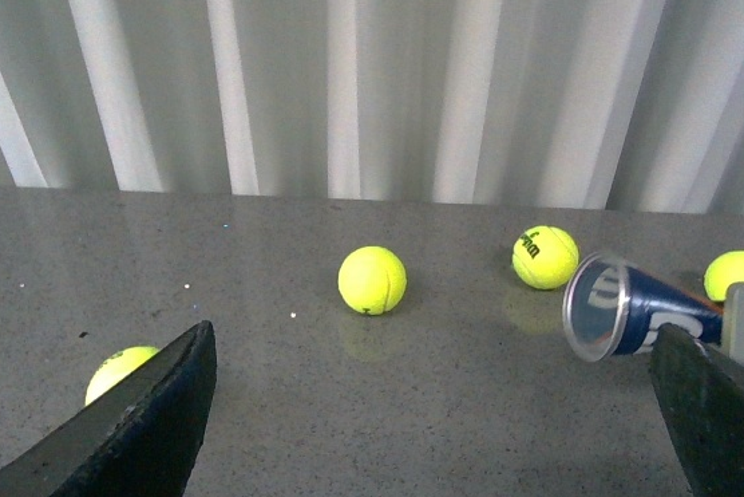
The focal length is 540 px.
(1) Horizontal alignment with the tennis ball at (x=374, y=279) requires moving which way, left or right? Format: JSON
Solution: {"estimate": "left"}
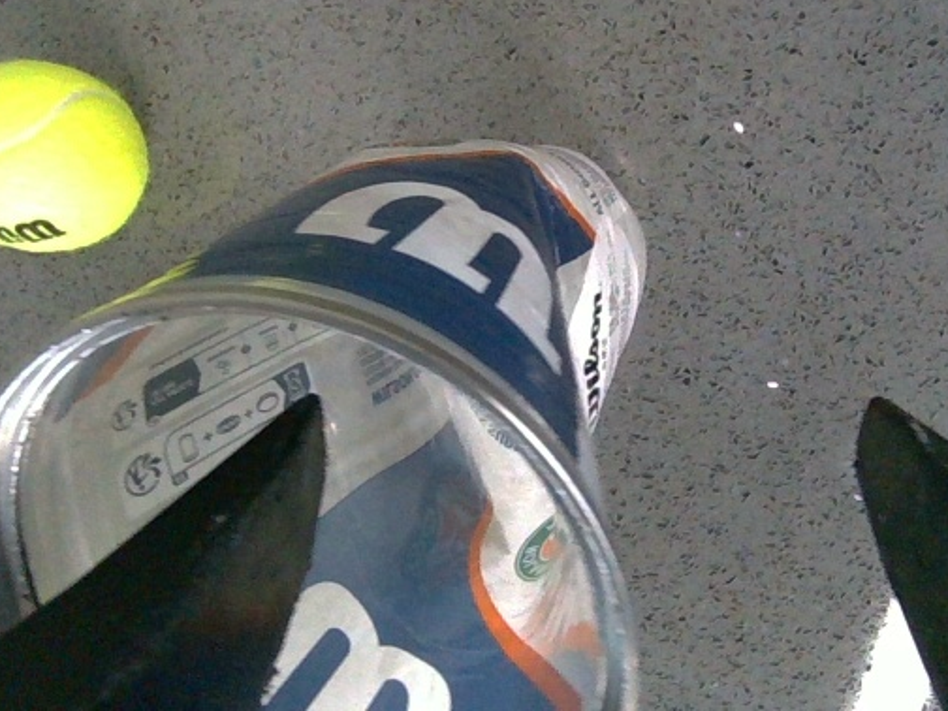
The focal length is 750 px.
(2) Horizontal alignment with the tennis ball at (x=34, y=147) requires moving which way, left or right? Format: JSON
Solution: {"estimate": "left"}
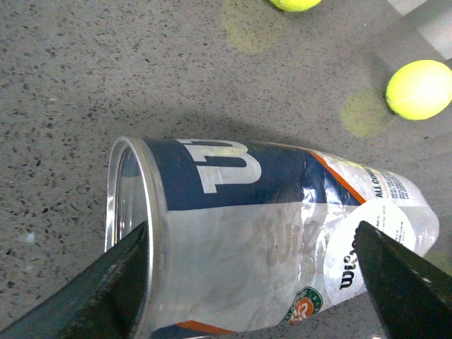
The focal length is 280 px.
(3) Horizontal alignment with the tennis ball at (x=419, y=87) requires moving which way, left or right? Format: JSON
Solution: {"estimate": "right"}
